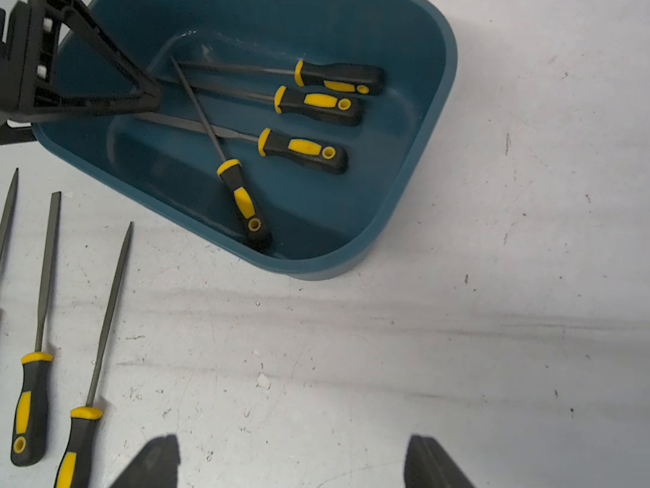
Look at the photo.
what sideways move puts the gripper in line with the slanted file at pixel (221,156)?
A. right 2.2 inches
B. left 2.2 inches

B.

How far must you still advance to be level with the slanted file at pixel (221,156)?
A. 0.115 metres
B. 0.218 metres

B.

